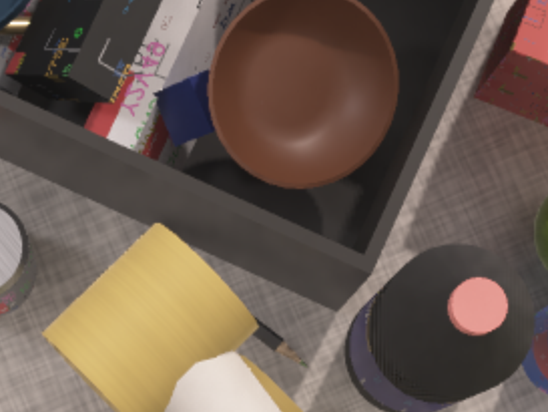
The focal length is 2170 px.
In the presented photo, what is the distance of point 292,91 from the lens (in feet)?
4.63

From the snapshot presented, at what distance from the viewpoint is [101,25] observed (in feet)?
4.39

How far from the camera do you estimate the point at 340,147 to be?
141.5cm

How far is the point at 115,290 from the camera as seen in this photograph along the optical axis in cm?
112.4

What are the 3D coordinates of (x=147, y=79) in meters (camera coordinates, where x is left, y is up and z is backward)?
(0.082, 0.082, -1.408)

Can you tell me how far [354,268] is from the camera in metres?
1.28

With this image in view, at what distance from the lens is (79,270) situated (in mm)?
1485

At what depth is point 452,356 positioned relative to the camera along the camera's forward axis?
1224mm

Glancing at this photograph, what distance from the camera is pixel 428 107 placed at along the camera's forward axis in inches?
51.84

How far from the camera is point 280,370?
1.48 m

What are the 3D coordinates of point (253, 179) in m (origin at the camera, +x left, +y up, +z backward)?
(0.014, 0.018, -1.499)
